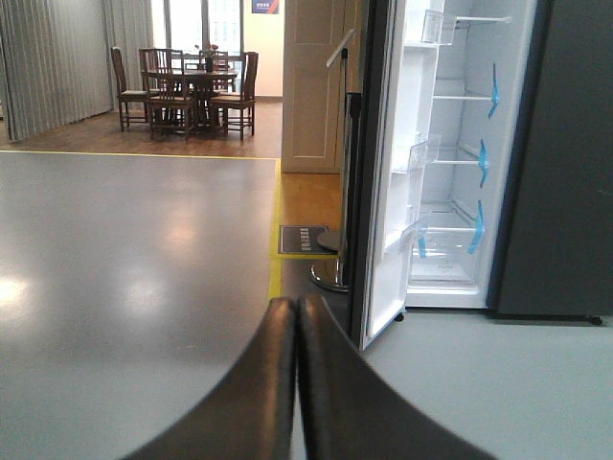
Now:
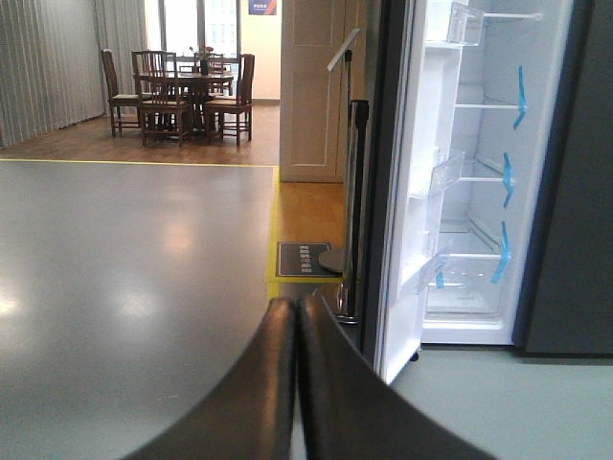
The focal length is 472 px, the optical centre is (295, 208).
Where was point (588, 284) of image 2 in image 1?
[551, 253]
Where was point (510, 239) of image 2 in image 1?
[484, 215]
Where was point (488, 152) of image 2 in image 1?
[467, 139]
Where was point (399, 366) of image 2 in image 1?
[384, 322]
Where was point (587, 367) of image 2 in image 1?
[552, 327]
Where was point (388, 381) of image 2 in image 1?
[375, 333]
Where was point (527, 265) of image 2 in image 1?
[498, 238]
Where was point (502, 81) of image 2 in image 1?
[479, 77]
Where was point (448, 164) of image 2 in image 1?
[426, 145]
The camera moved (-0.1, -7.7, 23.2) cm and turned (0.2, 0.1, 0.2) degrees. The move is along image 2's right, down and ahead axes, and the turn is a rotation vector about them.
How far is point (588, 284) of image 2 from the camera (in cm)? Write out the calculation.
In image 1: (551, 253)
Lens distortion: small
Corrected for the turn = (551, 253) rotated by (-0.2, -0.1, -0.2) degrees = (550, 254)
Disparity in x = 550 - 588 = -38 px
Pixels from centre = 550 - 295 = 255 px
Depth = (focal length × move right - pixels from centre × move ahead) / disparity = (472 × (-0.1) - 255 × 23.2) / (-38) = (-47.2 - 5916) / (-38) = -5963.2 / (-38) = 156.9 cm
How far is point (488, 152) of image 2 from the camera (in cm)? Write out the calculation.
In image 1: (467, 139)
Lens distortion: small
Corrected for the turn = (467, 139) rotated by (-0.2, -0.1, -0.2) degrees = (466, 140)
Disparity in x = 466 - 488 = -22 px
Pixels from centre = 466 - 295 = 171 px
Depth = (focal length × move right - pixels from centre × move ahead) / disparity = (472 × (-0.1) - 171 × 23.2) / (-22) = (-47.2 - 3967.2) / (-22) = -4014.4 / (-22) = 182.5 cm
